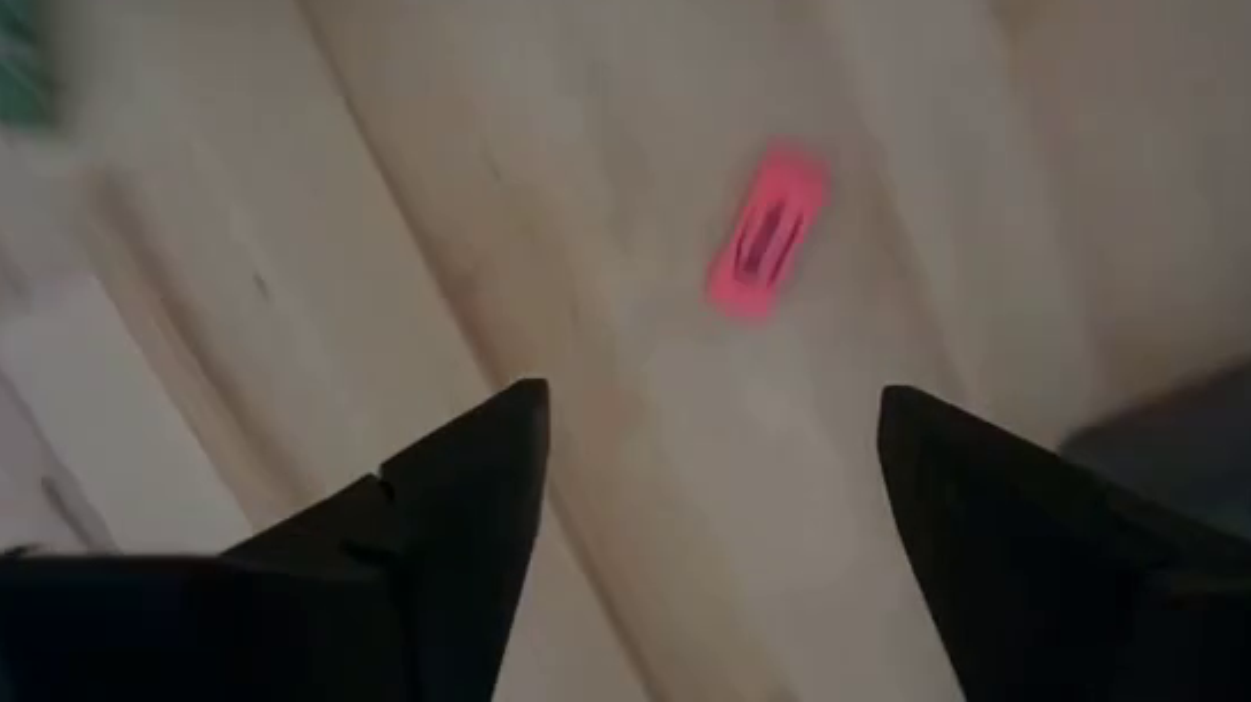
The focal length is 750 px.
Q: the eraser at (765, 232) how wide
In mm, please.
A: 22 mm
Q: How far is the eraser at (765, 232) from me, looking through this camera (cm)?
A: 23.3 cm
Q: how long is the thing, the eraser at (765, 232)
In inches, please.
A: 2.2 in
